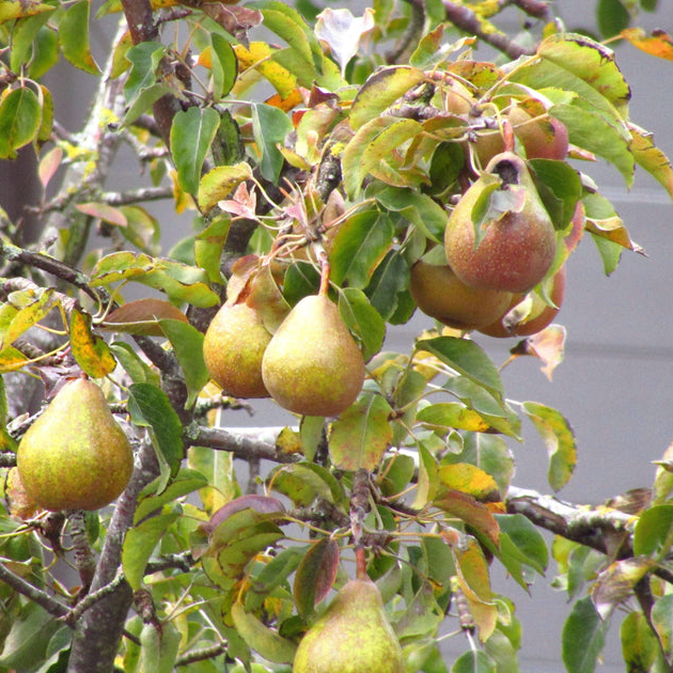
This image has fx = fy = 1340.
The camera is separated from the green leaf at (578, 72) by 773 millimeters.
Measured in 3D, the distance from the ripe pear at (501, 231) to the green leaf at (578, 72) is 116 millimeters.
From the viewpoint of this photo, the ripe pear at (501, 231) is 728 millimeters away.
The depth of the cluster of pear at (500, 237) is 729 millimeters.
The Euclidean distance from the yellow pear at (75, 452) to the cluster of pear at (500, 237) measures 289 millimeters.
